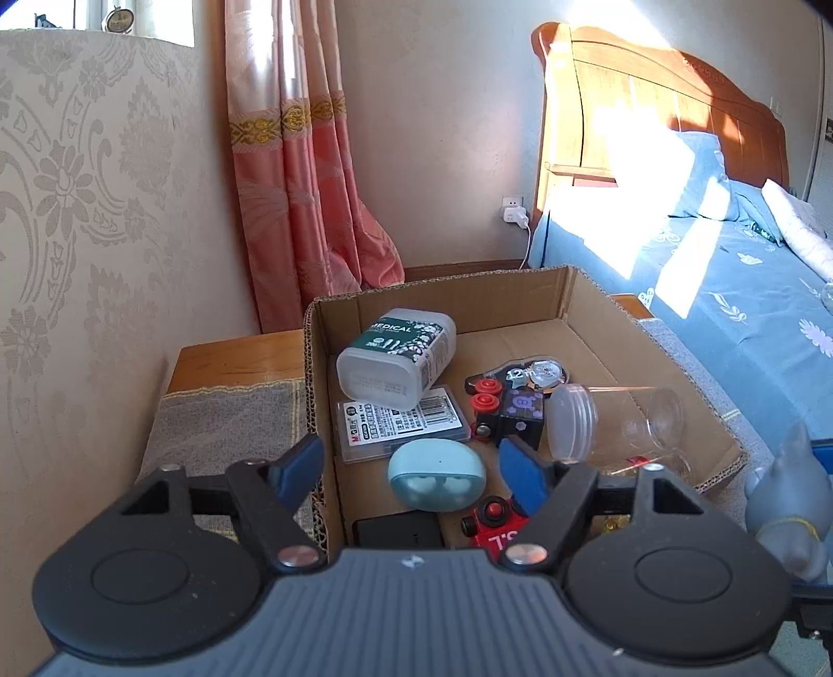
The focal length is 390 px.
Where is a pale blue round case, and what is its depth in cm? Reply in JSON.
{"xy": [435, 476], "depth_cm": 21.6}
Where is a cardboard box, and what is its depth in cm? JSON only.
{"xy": [507, 313], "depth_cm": 36.7}
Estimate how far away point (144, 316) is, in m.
0.326
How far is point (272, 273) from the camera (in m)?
0.777
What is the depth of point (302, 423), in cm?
30.0
